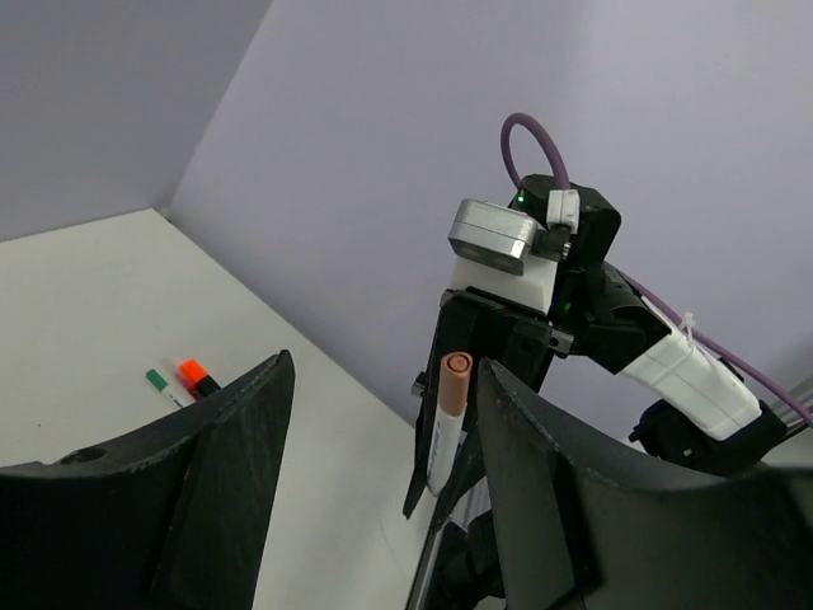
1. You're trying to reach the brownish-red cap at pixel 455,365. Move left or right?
right
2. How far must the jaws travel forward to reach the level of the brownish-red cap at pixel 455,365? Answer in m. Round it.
0.03
